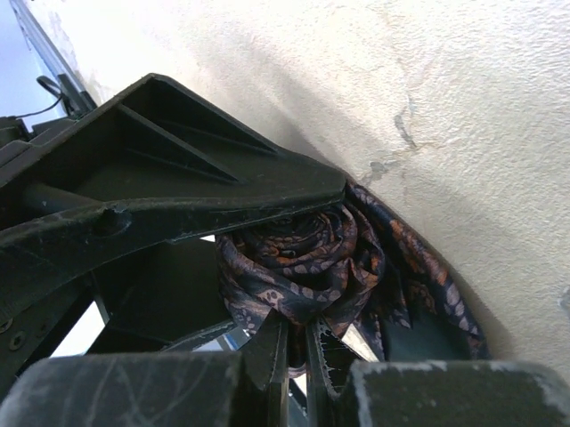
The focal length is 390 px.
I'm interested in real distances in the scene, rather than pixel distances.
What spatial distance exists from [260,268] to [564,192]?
8.7 cm

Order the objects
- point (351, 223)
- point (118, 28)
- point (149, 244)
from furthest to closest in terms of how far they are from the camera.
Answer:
1. point (118, 28)
2. point (351, 223)
3. point (149, 244)

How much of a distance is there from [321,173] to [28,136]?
1.562 feet

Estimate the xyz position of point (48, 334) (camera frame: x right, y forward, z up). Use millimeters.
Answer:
(-82, 137, -42)

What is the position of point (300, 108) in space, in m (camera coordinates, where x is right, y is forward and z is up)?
(0.006, 0.152, 0.041)

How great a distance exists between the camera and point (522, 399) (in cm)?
3.0

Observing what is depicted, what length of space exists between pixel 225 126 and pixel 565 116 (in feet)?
0.339

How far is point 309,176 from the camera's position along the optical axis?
0.137 meters

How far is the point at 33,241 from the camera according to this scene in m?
0.089

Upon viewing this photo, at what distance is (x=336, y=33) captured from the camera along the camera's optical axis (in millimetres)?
121

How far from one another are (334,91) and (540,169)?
7.0 centimetres

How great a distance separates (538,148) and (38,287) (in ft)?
0.402

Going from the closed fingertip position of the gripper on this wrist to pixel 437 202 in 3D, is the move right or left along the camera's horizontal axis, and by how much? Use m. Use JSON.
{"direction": "right", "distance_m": 0.041}

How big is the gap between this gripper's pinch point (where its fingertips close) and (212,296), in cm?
4.3

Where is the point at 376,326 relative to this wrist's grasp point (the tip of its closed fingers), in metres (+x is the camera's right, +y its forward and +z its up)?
(0.031, 0.009, -0.008)

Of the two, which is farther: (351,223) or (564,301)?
(351,223)

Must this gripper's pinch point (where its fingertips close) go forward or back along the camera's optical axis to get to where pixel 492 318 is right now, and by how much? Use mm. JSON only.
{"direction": "back", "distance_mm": 29}

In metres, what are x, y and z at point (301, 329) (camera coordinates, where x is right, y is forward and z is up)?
(0.006, 0.127, -0.038)

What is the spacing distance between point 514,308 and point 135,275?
146mm

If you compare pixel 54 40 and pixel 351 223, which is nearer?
pixel 351 223

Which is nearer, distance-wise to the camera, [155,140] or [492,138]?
[492,138]

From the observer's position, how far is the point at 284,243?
0.437ft

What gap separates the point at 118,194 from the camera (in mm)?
120

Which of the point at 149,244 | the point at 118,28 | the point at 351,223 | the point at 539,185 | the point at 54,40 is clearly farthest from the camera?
the point at 54,40

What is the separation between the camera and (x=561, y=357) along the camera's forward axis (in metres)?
0.102

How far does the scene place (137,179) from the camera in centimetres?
12.5

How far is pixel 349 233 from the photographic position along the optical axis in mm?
131
